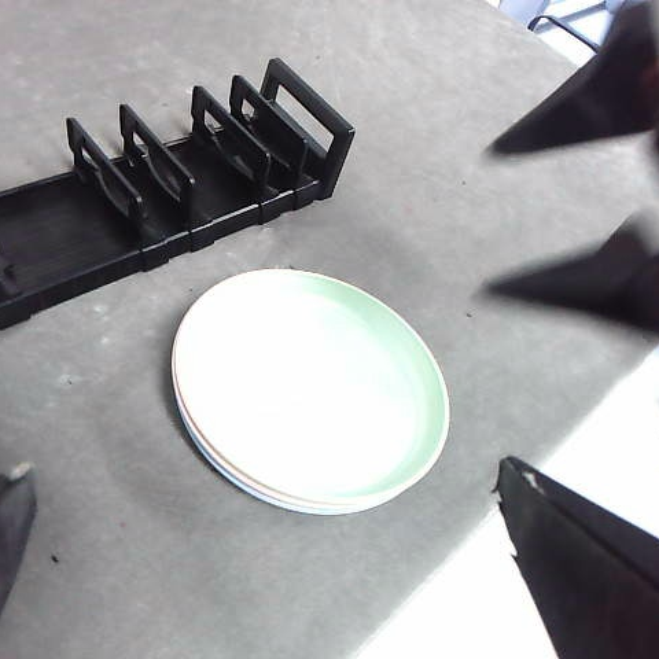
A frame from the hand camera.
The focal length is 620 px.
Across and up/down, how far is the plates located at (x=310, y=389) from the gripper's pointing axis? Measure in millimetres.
right 31; down 139
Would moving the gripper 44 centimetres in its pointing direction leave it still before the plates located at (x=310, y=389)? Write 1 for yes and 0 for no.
0
